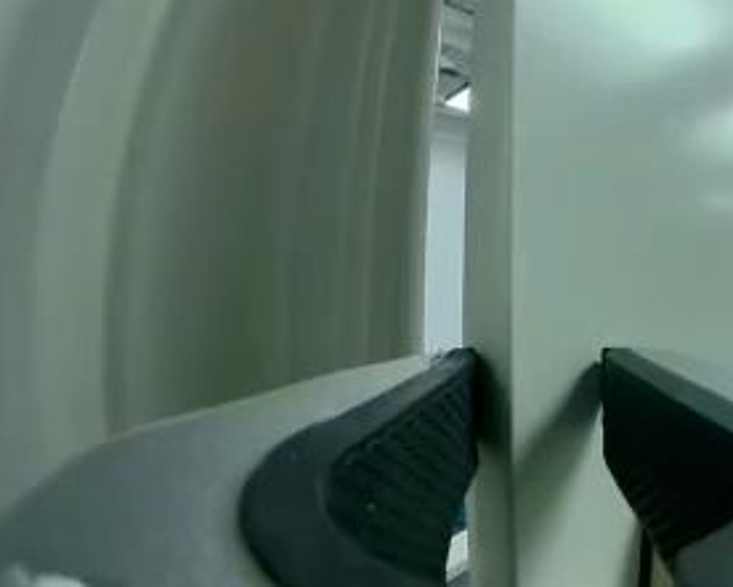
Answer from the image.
the point at (630, 136) distance from the point at (577, 381) (mm): 81
depth at the point at (468, 362) (mm): 113
the point at (397, 500) distance from lens (mm): 92
the point at (468, 362)–the point at (397, 500) distance (mm): 40
measured distance the point at (657, 272) to the point at (160, 88) (mm): 178
the point at (657, 272) camera distance (mm): 112
